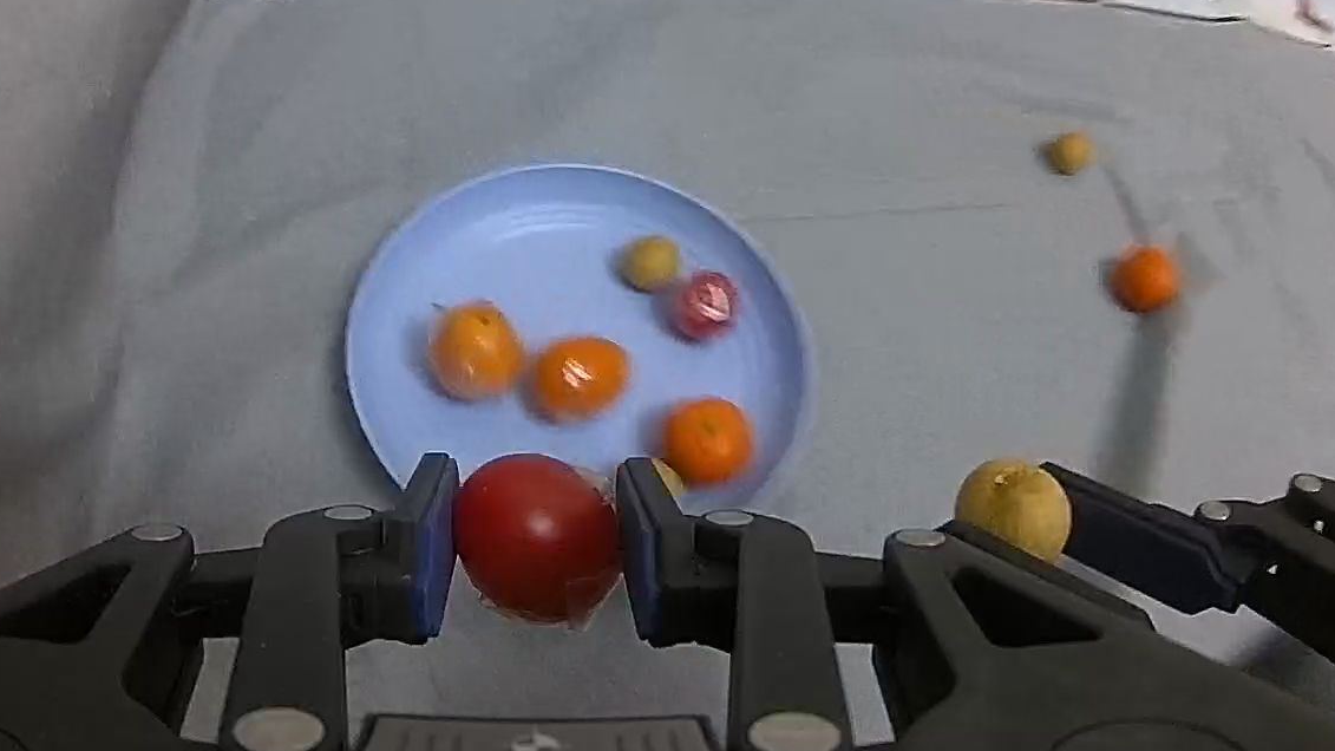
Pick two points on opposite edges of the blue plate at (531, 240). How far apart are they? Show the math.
Actual span ≈ 19.9 cm
Edges: (350, 312), (809, 351)
Apparent span = √((809 - 350)² + (351 - 312)²) = 461 px
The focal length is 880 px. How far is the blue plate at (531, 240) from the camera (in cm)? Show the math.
Depth = focal length × actual span / apparent span = 880 × 19.9 / 461 = 38.0 cm
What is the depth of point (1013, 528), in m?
0.152
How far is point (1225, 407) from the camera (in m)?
0.375
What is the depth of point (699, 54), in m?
0.511
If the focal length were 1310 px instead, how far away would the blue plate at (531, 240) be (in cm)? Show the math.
Depth = focal length × actual span / apparent span = 1310 × 19.9 / 461 = 56.5 cm
